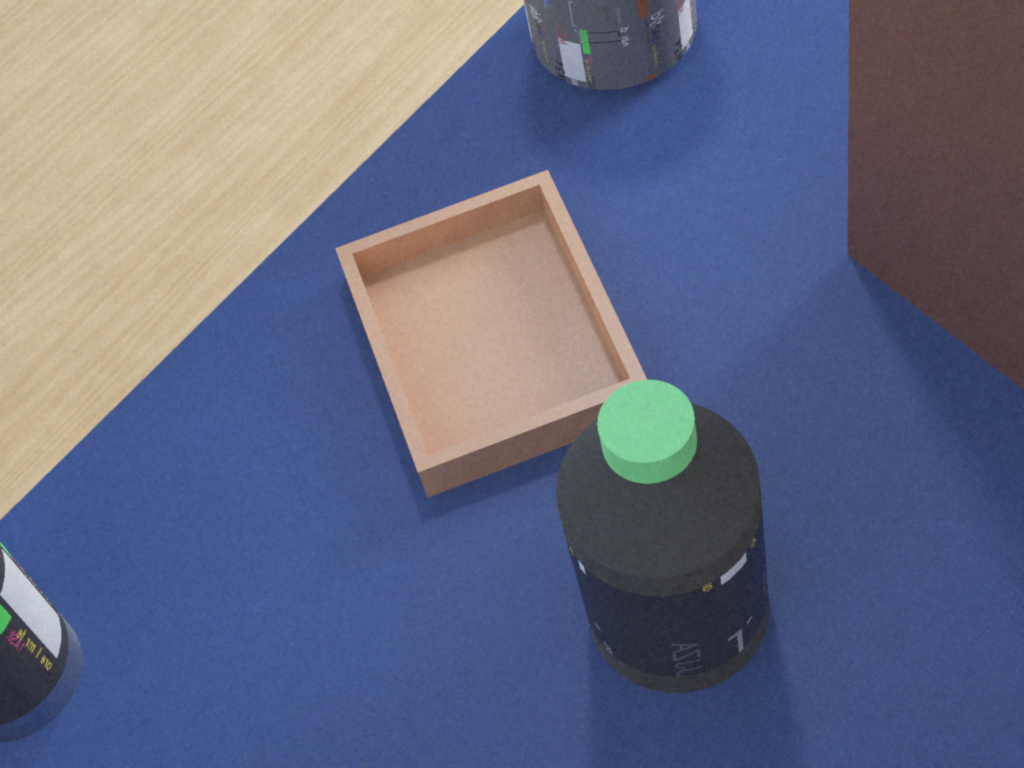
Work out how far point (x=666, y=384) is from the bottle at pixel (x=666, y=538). about 4.9 cm
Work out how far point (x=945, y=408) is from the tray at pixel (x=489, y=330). about 18.7 cm
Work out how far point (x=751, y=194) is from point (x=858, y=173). about 8.1 cm
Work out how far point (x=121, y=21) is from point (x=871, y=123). about 159.1 cm
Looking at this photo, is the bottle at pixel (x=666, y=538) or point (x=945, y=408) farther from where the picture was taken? point (x=945, y=408)
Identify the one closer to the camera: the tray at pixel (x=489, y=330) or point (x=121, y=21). the tray at pixel (x=489, y=330)
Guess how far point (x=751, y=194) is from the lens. about 76.7 cm
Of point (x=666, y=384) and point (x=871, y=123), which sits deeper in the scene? point (x=871, y=123)
